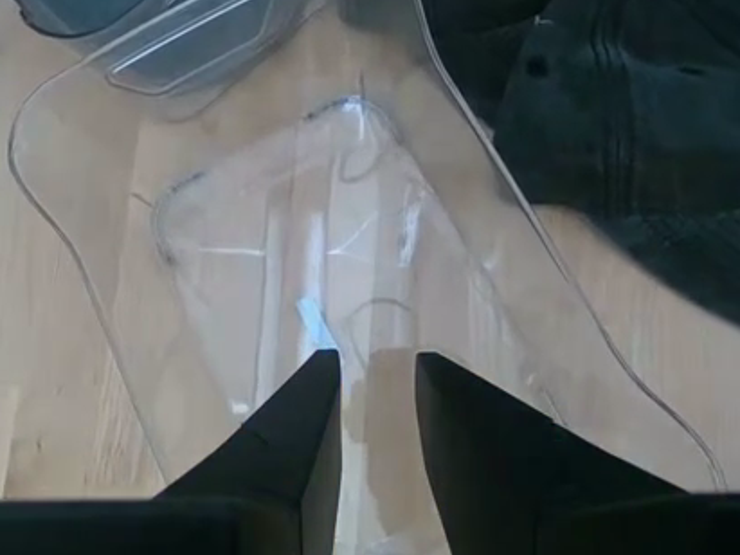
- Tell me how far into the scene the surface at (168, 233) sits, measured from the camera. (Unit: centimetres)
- approximately 31.4 centimetres
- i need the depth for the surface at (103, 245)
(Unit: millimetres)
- approximately 314 millimetres
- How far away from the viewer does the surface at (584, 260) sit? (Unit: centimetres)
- approximately 30.1 centimetres
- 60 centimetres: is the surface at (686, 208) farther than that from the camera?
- no
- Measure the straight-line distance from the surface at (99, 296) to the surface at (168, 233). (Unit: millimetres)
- approximately 52 millimetres
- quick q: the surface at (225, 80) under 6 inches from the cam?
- no
